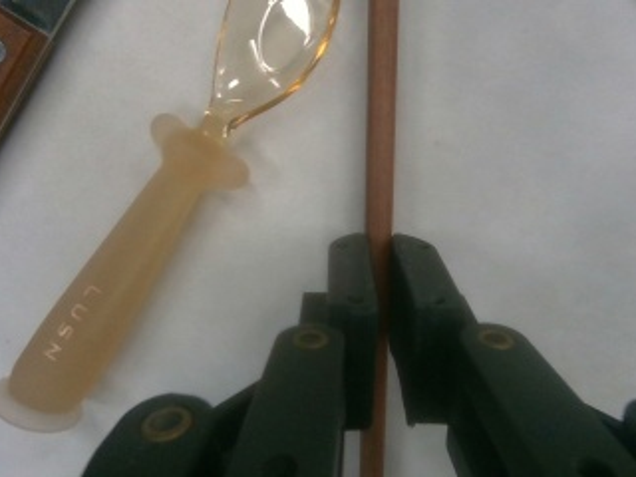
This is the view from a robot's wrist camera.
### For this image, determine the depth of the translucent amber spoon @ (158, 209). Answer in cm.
10.4 cm

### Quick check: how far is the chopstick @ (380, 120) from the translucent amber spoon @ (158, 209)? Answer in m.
0.056 m

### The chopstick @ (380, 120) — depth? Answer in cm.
9.2 cm

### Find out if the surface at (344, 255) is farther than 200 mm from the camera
no

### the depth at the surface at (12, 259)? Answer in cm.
11.8 cm

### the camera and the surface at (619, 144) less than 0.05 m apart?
no

